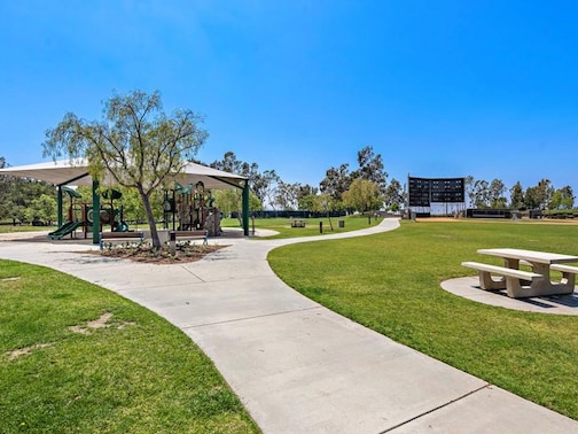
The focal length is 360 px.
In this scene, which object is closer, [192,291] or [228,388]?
[228,388]

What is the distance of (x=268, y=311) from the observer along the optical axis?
5.49 m

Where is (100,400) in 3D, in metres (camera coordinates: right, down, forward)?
(-1.52, 1.48, 2.99)

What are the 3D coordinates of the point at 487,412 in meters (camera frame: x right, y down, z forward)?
(1.52, 1.50, 2.72)

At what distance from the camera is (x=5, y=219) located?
52756 mm

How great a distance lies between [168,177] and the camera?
14.3m

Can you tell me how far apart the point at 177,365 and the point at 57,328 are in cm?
208

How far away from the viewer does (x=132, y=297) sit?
6.35 meters

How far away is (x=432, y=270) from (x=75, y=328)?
26.0 ft

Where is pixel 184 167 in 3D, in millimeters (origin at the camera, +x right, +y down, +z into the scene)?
(-3935, -1882, 13742)

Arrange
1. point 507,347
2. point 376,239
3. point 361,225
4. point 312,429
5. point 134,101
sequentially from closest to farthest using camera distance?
point 312,429 → point 507,347 → point 134,101 → point 376,239 → point 361,225

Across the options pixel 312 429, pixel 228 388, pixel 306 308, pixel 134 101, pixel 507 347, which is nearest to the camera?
pixel 312 429

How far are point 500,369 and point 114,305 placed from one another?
526cm

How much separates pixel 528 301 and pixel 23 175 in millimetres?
22906

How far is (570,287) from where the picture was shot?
676cm

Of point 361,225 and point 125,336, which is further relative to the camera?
point 361,225

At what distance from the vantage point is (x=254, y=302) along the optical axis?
6017 millimetres

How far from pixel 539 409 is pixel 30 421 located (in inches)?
151

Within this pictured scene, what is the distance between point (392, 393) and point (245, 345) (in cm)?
176

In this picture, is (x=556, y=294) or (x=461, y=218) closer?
(x=556, y=294)

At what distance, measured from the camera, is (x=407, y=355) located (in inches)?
151

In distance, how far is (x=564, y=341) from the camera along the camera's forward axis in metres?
4.28

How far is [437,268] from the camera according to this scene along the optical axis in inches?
379
